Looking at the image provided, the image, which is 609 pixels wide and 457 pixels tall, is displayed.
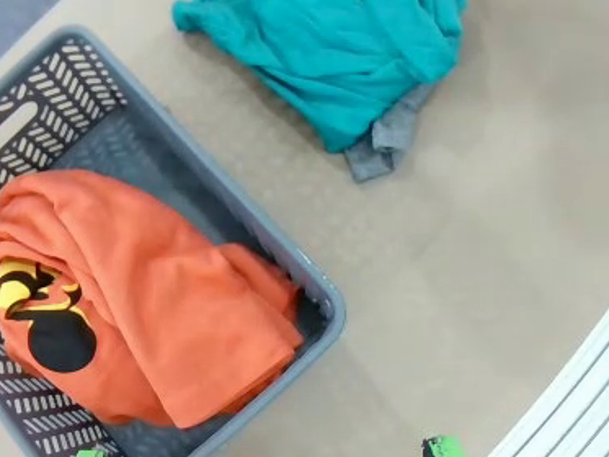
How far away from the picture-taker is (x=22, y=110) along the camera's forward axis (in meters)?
0.438

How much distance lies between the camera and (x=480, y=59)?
0.517m

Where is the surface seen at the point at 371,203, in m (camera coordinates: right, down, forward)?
(0.057, -0.022, 0.494)

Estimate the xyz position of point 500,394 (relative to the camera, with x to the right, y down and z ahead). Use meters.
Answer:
(0.163, 0.134, 0.455)

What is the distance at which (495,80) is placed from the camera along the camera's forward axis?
0.512m

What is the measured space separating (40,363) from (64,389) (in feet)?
0.083

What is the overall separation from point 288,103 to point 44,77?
0.200m

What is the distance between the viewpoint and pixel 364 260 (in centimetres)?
48.4

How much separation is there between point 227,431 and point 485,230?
0.903ft

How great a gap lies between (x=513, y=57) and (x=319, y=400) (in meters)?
0.355

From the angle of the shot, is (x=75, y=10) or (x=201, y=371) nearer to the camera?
(x=201, y=371)

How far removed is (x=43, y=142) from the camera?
48.1cm

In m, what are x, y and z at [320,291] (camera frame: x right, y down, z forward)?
(0.011, 0.040, 0.378)

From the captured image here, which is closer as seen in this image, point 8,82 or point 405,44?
point 8,82

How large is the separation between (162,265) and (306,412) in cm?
16.9

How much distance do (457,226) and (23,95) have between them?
37.0 centimetres

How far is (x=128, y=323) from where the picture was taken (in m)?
0.376

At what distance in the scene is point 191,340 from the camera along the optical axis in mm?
390

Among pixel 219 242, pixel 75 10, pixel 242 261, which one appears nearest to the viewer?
pixel 242 261

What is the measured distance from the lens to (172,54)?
1.747 ft

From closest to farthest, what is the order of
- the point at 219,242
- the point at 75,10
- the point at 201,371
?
1. the point at 201,371
2. the point at 219,242
3. the point at 75,10

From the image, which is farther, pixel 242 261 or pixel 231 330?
pixel 242 261

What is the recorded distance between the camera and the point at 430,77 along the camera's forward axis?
444 millimetres
